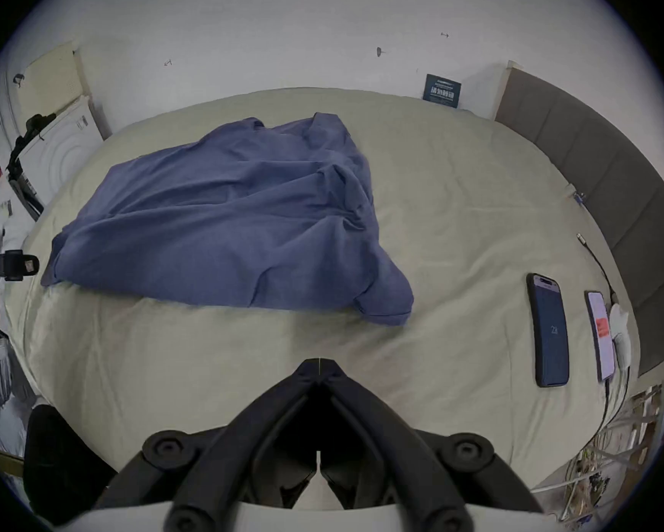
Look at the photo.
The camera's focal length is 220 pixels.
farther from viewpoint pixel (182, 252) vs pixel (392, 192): pixel (392, 192)
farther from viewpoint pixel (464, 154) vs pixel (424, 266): pixel (464, 154)
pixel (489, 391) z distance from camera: 14.9 cm
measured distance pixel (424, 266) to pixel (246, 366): 19.8 cm
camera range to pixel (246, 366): 16.1 cm
